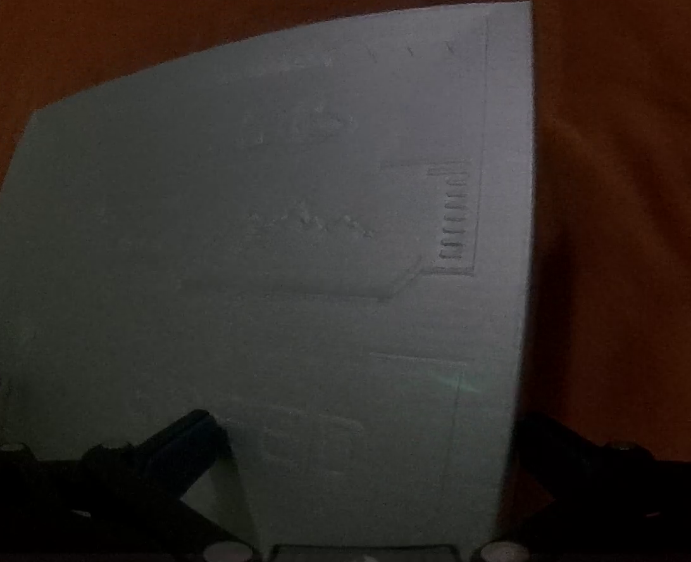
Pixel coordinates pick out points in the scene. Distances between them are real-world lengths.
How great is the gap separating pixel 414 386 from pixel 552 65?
0.609 feet

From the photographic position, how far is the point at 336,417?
11.5 centimetres

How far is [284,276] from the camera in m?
0.13

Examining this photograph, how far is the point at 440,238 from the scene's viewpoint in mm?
118

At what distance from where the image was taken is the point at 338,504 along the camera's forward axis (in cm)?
10.8

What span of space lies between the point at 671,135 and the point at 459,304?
160 millimetres

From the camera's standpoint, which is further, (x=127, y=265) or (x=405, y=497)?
(x=127, y=265)

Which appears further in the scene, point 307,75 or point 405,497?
point 307,75

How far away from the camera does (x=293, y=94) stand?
147mm

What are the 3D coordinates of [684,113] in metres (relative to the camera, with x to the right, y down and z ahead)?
(0.161, -0.086, 0.174)

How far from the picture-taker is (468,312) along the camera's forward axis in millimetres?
112

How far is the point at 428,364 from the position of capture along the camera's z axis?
4.40 inches

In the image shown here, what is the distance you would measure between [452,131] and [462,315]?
0.169 feet

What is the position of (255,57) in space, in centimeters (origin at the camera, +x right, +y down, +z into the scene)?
(-3.4, -8.4, 16.0)

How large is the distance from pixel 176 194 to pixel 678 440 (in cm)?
22.0

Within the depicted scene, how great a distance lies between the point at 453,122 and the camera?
0.408ft

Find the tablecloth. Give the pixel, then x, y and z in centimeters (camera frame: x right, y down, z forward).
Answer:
(686, 134), at (16.0, -7.4, 17.3)
